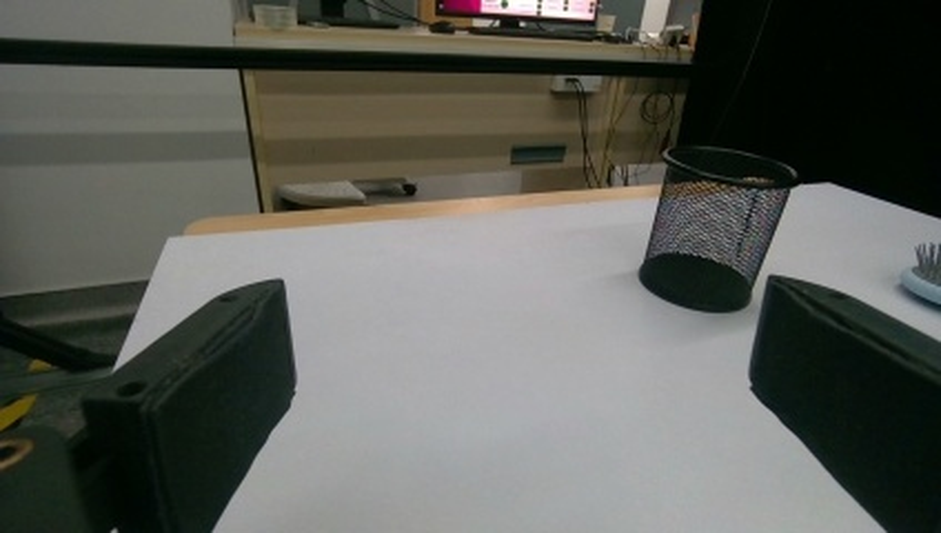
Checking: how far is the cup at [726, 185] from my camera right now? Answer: Somewhere near 29.9 cm.
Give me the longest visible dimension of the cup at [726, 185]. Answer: Around 12.5 cm, longest side.
